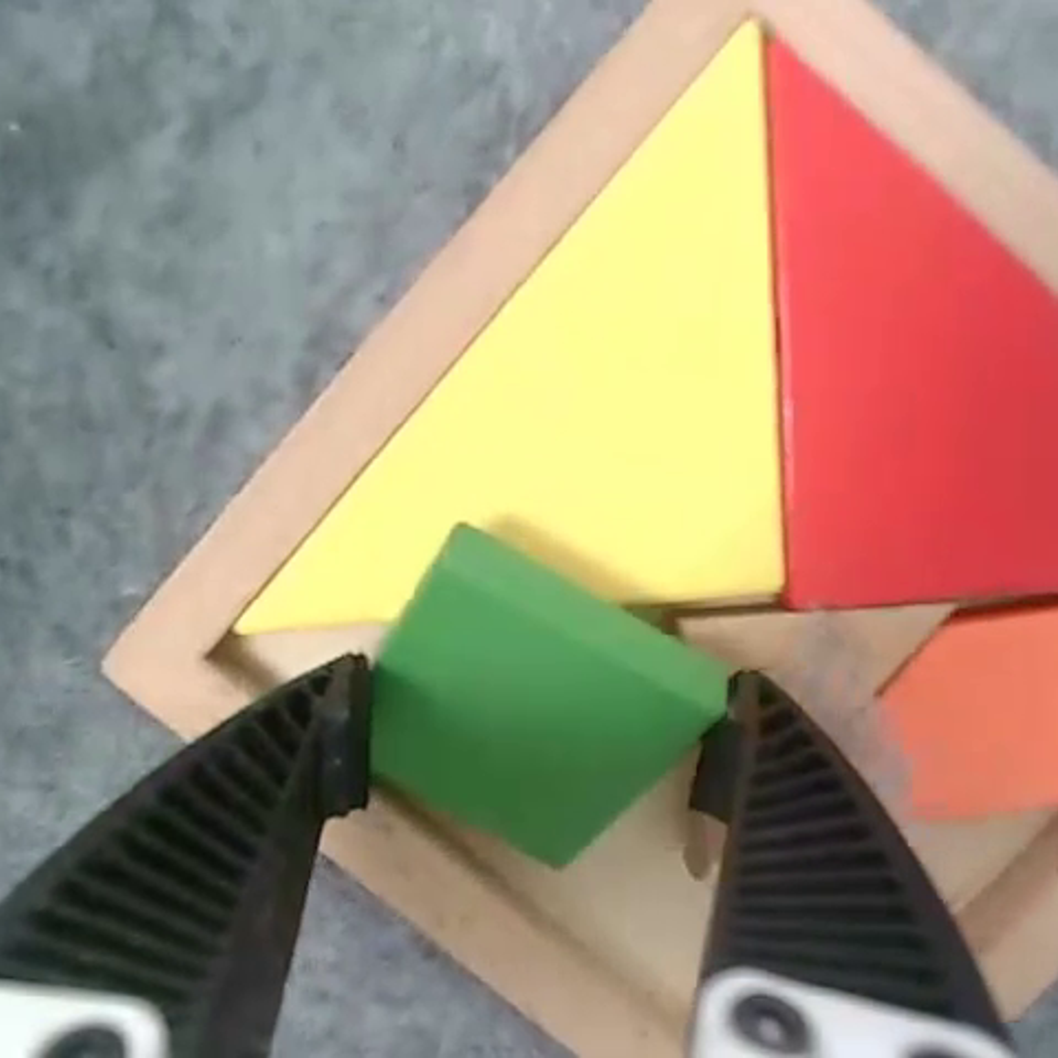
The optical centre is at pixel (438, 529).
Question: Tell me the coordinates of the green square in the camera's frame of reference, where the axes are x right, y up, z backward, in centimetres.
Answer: (1.1, -2.0, -11.3)

